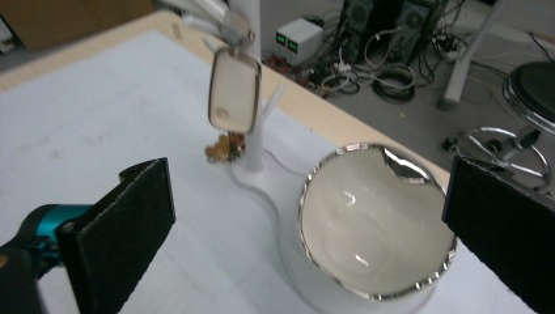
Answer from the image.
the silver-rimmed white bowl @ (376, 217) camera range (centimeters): 30.0
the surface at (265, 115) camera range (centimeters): 29.5
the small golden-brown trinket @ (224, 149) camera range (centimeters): 35.9
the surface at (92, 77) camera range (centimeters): 46.3
